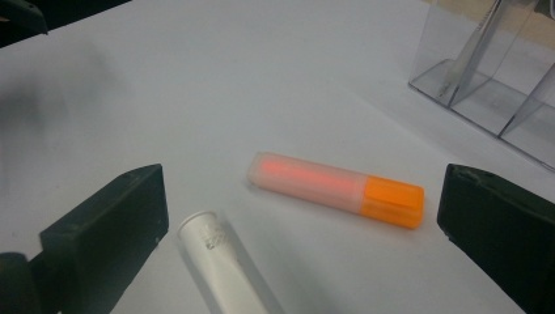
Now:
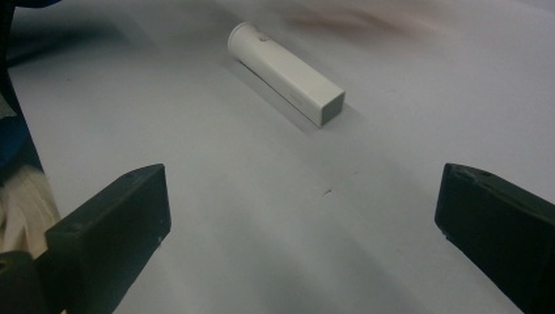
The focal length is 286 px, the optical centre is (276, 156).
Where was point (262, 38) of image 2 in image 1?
[210, 242]
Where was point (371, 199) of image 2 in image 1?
out of view
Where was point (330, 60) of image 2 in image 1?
[292, 256]
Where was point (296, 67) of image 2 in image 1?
[240, 297]
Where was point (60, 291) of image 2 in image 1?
on the gripper
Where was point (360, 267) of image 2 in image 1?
out of view
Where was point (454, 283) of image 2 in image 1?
out of view
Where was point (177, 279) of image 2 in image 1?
out of view
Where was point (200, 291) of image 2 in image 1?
out of view
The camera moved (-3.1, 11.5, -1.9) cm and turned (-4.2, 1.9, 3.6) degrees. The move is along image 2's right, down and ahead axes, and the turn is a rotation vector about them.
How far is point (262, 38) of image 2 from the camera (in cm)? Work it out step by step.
Match in image 1: (210, 242)
Lens distortion: small
Without the rotation = (210, 242) rotated by (4.2, -1.9, -3.6) degrees = (206, 224)
Disparity in y = 224 - 38 = 186 px
Pixels from centre = 224 - 156 = 68 px
Depth = (focal length * move down - pixels from centre * move ahead) / disparity = (286 * 11.5 - 68 * (-1.9)) / 186 = (3289 - (-129.2)) / 186 = 3418.2 / 186 = 18.4 cm
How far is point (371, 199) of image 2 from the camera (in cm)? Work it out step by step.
Match in image 1: out of view, so can't triangulate
Depth by eye ~ 14.2 cm
